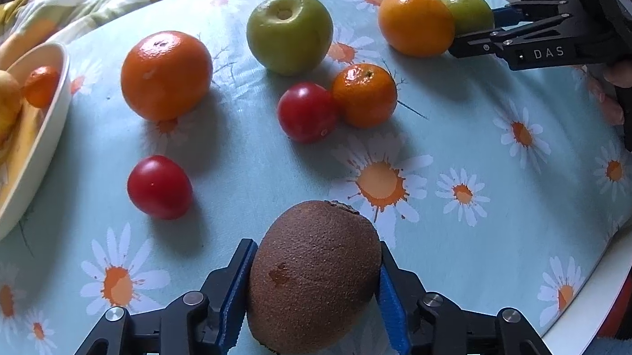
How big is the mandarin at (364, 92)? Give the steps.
True span: about 3.5 cm
Endpoints: (352, 64), (379, 124)
Span in the image = sqrt((379 - 352)^2 + (124 - 64)^2) = 66 px
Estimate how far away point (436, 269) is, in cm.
12.7
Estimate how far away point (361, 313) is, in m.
0.095
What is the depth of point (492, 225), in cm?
13.8
